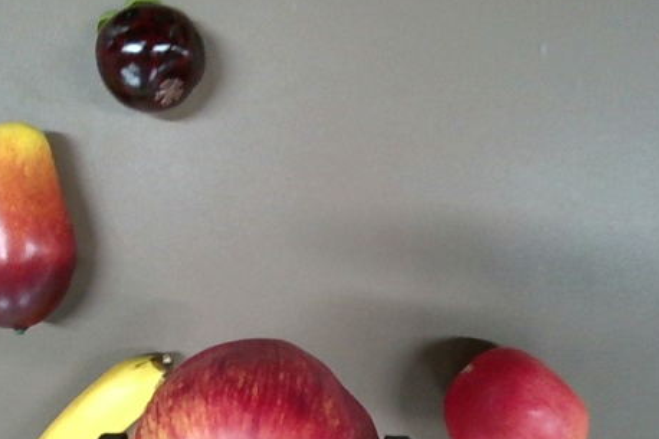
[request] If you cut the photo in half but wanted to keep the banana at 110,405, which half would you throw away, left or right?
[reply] right
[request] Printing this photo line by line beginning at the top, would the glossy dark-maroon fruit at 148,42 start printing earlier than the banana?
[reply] yes
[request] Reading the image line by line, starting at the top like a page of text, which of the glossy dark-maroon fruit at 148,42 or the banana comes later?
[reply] the banana
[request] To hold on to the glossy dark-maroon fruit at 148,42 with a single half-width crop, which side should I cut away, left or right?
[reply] right
